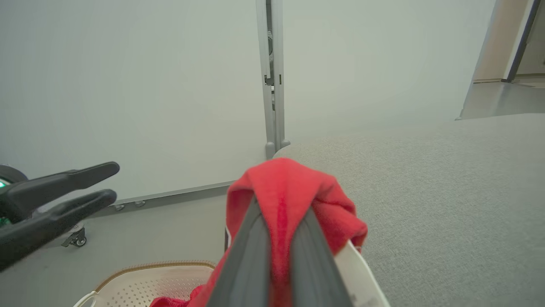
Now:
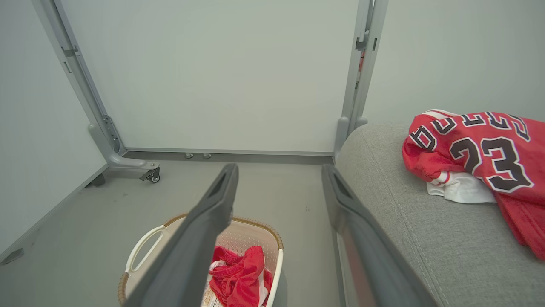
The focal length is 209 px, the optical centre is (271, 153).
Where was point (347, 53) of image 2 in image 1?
[259, 87]
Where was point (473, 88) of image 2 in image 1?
[363, 103]
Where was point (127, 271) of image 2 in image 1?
out of view
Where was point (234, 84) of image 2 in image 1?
[158, 127]
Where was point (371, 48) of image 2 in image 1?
[278, 82]
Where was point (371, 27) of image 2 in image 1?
[274, 66]
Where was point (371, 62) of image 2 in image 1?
[281, 93]
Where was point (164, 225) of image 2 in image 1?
[95, 290]
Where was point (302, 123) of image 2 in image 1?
[233, 154]
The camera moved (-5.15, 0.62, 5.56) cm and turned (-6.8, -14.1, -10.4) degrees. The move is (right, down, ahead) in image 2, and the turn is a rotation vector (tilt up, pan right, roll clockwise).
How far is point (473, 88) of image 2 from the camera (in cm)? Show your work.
Match in image 1: (363, 103)
Lens distortion: too large to triangulate
Depth ≈ 67.0 cm
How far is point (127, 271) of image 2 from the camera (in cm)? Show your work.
Match in image 1: out of view, so can't triangulate
Depth ≈ 39.5 cm
